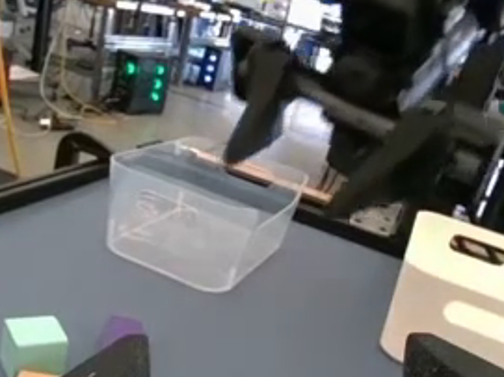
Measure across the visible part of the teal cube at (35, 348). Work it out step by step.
Physical size ≈ 3.9 cm
Edges: (0, 351), (66, 347)
Size in pixels = √((66 − 0)² + (351 − 347)²) = 66 px
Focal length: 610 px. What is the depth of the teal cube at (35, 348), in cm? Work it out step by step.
Depth = focal length × physical size ÷ size in pixels = 610 × 3.9 ÷ 66 = 36.0 cm
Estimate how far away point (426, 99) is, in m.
0.385
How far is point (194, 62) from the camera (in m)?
4.424
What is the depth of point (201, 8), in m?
4.027
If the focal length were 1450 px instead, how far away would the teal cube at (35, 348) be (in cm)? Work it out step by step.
Depth = focal length × physical size ÷ size in pixels = 1450 × 3.9 ÷ 66 = 85.7 cm
